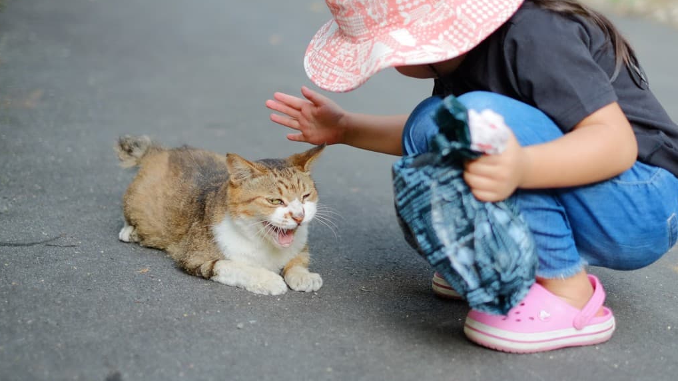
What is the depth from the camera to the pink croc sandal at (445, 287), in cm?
270.5
